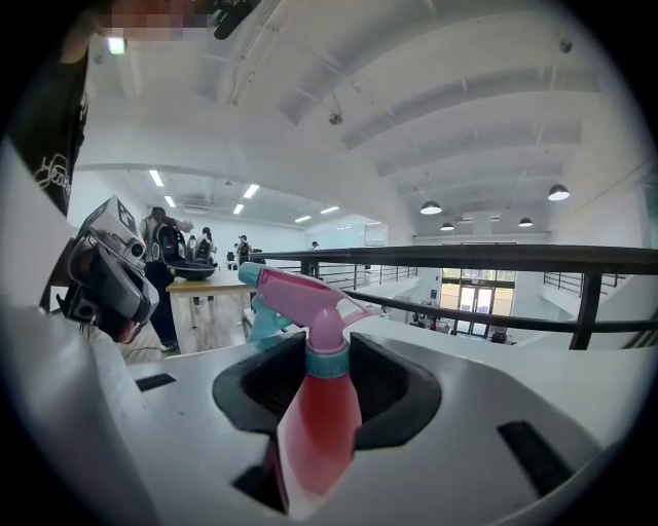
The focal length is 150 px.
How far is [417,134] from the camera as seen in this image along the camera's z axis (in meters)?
2.768

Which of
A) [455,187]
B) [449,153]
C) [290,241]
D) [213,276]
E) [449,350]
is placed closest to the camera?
[449,350]

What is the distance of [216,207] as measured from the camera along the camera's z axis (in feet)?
19.749

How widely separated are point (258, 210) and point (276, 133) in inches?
176.27

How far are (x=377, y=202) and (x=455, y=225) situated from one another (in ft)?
12.361

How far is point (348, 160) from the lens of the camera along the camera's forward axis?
374.1cm

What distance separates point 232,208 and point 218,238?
1.577 metres

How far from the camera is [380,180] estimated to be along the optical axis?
471.1 centimetres

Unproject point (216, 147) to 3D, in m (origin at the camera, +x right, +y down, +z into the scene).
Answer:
(-1.901, -1.903, 1.924)

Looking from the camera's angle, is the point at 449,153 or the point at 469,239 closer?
the point at 449,153

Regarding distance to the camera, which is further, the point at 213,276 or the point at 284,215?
the point at 284,215

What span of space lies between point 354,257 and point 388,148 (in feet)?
14.025

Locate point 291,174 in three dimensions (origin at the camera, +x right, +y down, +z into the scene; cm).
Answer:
(-77.4, -175.9, 288.6)

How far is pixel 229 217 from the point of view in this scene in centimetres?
642.6

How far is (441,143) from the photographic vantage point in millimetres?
2831

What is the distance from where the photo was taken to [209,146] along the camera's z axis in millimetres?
1847

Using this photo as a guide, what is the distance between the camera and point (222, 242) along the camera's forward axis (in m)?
6.396

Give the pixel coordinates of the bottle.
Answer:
[309, 412]
